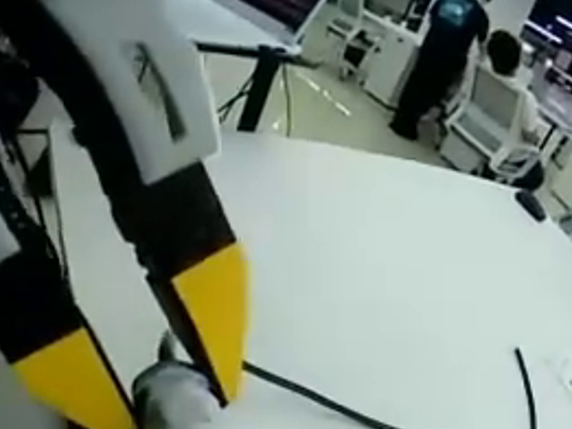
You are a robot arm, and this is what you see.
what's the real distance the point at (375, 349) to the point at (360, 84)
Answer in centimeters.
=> Somewhere around 450.3 centimeters.
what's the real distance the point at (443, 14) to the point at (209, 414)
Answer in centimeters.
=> Somewhere around 371.8 centimeters.
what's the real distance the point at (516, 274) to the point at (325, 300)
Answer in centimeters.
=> Somewhere around 44.1 centimeters.
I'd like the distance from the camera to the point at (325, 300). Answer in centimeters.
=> About 44.4 centimeters.
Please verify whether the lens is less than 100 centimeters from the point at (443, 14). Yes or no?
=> No.
